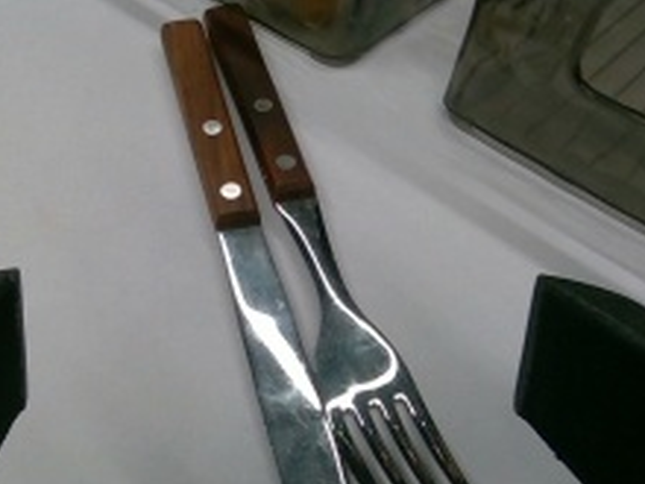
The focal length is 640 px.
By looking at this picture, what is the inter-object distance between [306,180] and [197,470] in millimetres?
88

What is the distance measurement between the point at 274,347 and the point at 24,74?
0.475 ft

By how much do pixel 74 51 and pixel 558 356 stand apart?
0.683ft

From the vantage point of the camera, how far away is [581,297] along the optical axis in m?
0.09

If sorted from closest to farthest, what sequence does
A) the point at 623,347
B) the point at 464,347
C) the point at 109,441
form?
the point at 623,347 → the point at 109,441 → the point at 464,347

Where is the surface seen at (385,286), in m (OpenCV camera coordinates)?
(0.016, 0.012, 0.178)

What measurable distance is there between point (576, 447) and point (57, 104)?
192 millimetres

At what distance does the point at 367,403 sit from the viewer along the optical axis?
0.15m

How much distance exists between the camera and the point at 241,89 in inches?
8.27

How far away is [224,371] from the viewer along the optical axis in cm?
15.7

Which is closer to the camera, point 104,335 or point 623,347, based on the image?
point 623,347

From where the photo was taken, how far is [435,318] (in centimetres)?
17.2

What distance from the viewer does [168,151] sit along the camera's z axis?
0.663ft

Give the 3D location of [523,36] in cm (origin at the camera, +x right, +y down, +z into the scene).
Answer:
(5.4, -5.7, 19.0)

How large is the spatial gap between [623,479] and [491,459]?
0.240 feet

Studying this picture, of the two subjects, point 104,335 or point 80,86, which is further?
point 80,86

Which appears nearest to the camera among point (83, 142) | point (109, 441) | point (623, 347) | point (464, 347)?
point (623, 347)

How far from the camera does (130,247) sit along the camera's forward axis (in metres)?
0.18

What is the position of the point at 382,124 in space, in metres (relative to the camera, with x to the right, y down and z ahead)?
(0.019, -0.039, 0.218)

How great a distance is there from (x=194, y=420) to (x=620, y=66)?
19.3 cm

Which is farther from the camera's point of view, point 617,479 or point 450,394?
point 450,394

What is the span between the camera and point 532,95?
0.643 ft

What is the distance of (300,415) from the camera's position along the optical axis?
0.492 ft
